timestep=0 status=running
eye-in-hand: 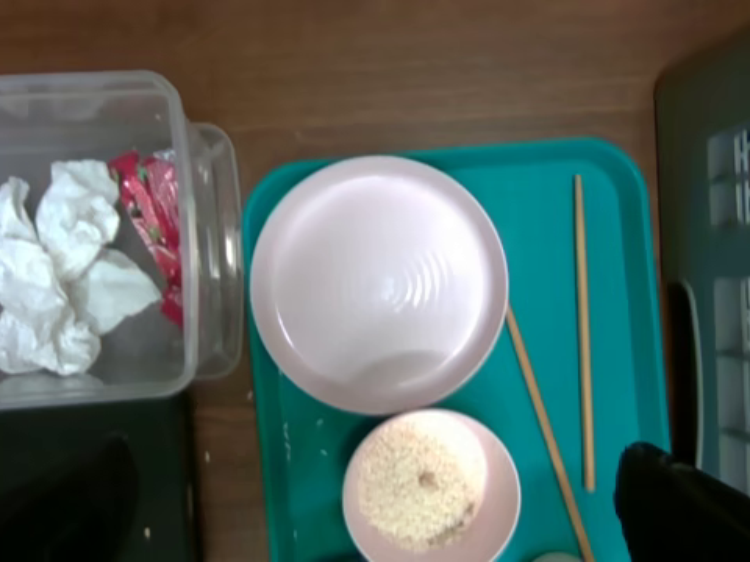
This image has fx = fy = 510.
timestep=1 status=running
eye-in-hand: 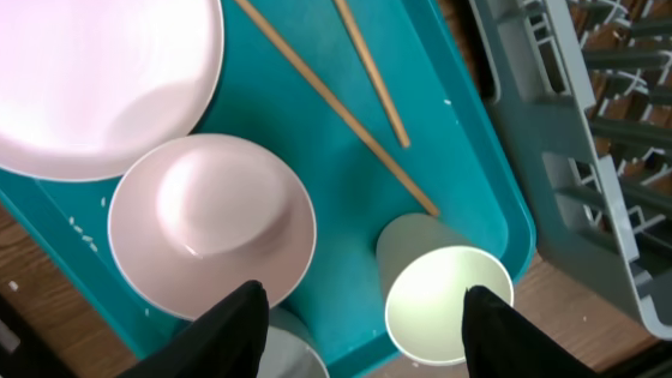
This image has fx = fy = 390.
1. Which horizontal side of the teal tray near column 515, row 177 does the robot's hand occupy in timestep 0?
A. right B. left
B. left
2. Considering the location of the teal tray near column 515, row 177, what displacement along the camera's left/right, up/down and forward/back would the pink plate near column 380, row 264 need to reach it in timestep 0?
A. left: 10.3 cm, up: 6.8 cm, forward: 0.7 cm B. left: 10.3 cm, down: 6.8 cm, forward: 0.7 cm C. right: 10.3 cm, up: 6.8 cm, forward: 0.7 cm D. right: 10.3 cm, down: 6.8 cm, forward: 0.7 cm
C. right: 10.3 cm, up: 6.8 cm, forward: 0.7 cm
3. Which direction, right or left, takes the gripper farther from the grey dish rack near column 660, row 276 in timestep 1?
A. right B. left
B. left
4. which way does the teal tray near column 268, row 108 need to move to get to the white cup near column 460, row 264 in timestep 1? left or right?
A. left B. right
B. right
